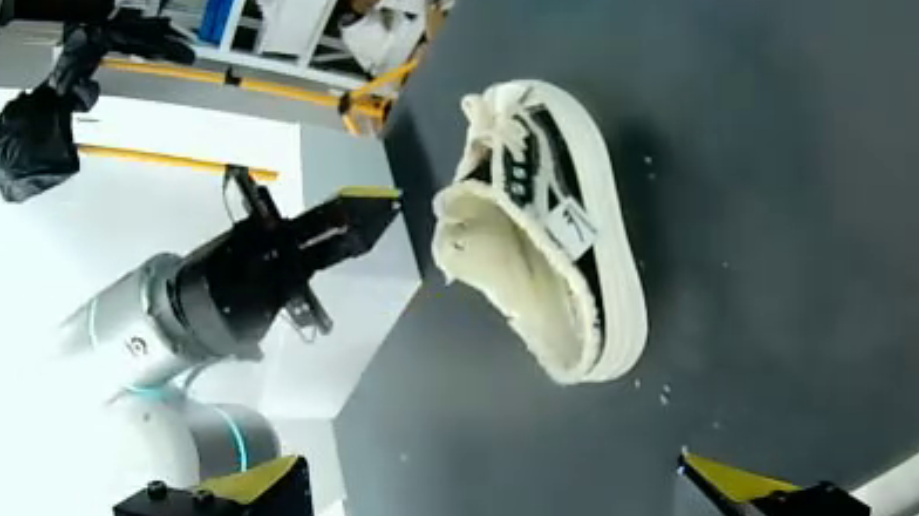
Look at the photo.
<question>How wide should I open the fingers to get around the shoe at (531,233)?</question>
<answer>Approximately 0.135 m.</answer>
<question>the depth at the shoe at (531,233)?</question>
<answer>Approximately 0.302 m.</answer>
